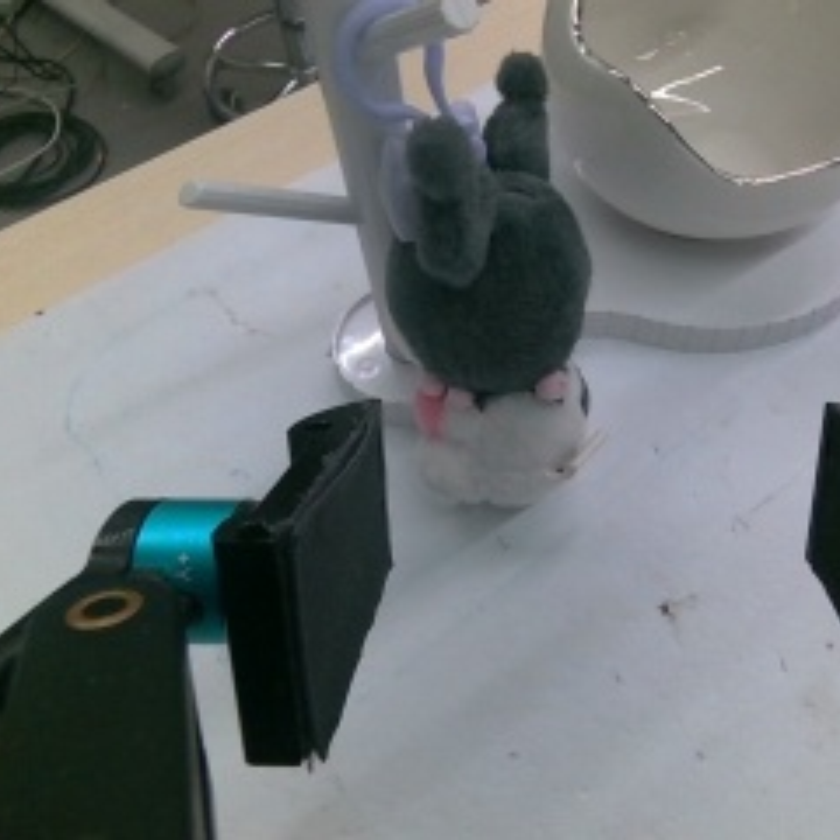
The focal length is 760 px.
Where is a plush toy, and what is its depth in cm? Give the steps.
Pixel: (488, 267)
Edge pixels: (389, 306), (588, 264)
Apparent size = √((588 - 389)² + (306 - 264)²) = 203 px
Actual size ≈ 5.5 cm
Depth = focal length · actual size / apparent size = 760 · 5.5 / 203 = 20.6 cm
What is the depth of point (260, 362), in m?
0.290
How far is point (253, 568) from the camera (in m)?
0.072
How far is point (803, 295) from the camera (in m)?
0.293
